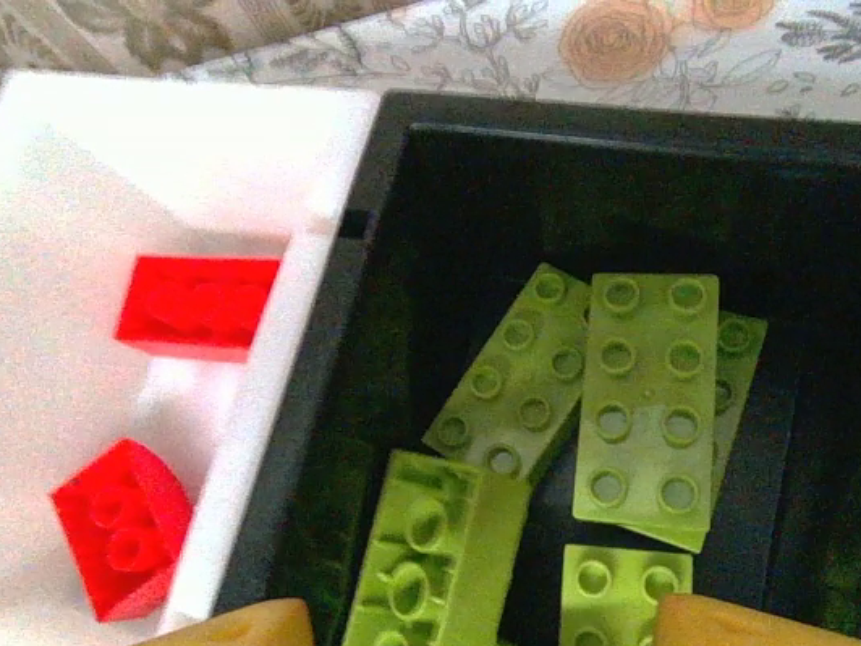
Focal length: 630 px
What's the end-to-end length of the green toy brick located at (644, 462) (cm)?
6
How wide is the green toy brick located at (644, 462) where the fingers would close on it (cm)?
3
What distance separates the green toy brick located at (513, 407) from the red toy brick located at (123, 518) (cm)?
13
